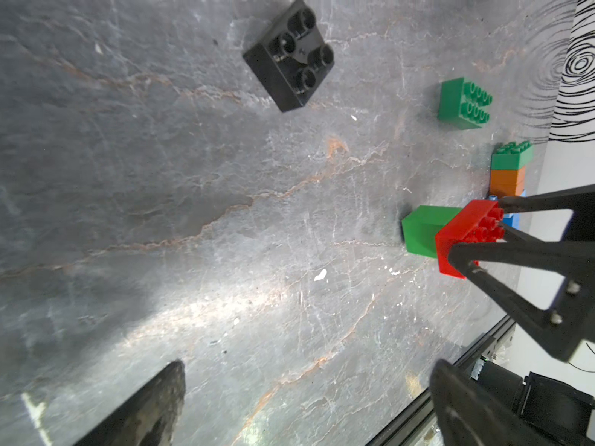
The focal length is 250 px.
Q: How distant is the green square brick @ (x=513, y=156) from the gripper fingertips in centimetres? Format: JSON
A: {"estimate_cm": 38.5}
